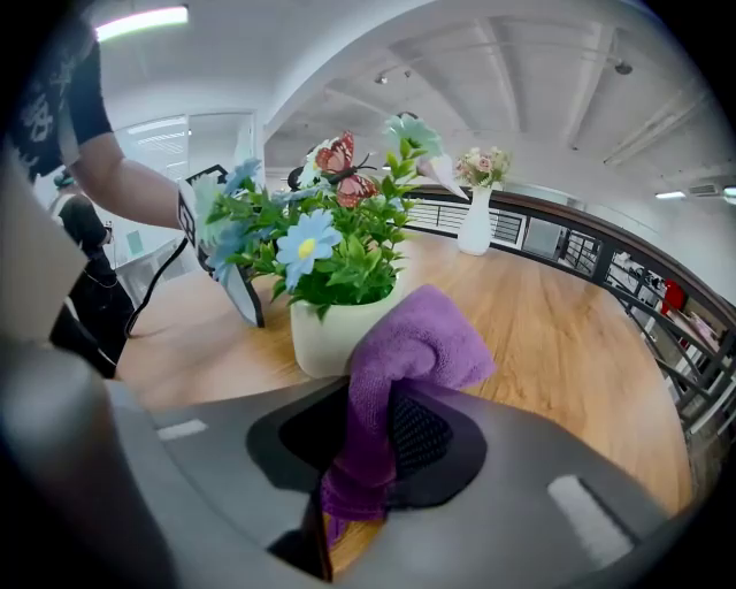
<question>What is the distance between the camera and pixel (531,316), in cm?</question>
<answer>It's 22.1 cm away.</answer>
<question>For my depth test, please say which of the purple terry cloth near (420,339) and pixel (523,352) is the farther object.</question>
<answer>The farther one is pixel (523,352).</answer>
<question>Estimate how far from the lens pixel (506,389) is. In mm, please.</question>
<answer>The camera is 128 mm from pixel (506,389).</answer>
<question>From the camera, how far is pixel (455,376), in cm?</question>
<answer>Roughly 9.2 cm.</answer>
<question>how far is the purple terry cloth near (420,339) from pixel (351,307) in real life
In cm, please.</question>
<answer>They're about 5.0 cm apart.</answer>
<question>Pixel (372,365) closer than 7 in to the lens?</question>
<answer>yes</answer>
